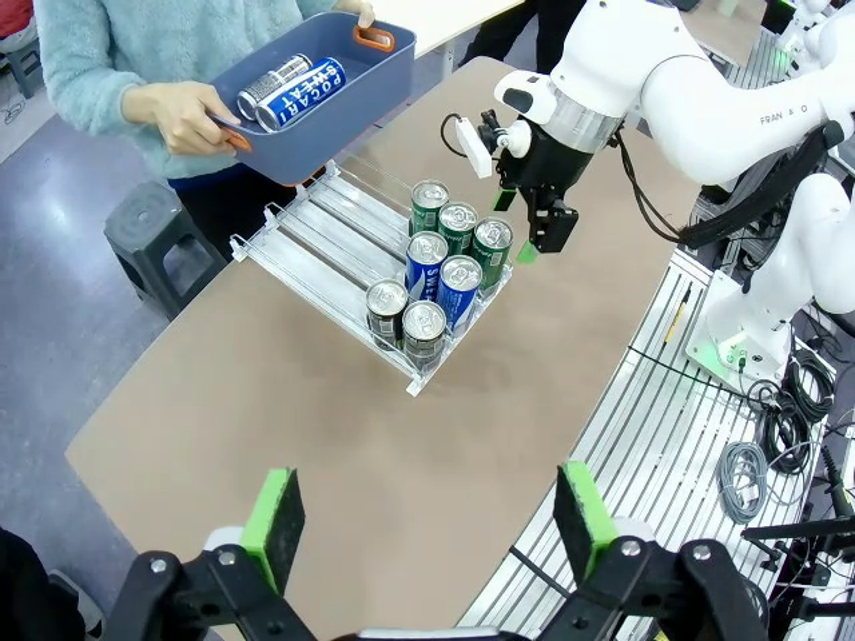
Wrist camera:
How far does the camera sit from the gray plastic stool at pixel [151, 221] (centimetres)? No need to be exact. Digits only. 133
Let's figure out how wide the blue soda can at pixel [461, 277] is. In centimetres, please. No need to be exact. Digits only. 5
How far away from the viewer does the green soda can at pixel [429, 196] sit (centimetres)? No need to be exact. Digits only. 64
